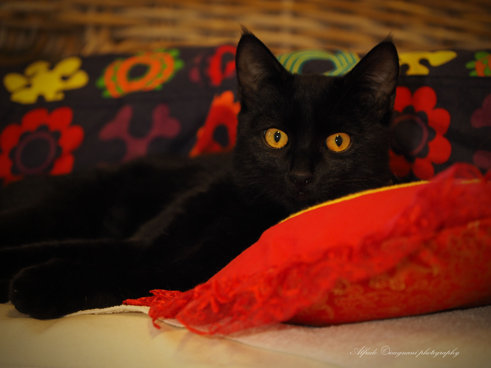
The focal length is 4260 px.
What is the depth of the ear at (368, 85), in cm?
267.5
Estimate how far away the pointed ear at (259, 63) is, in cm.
268.5
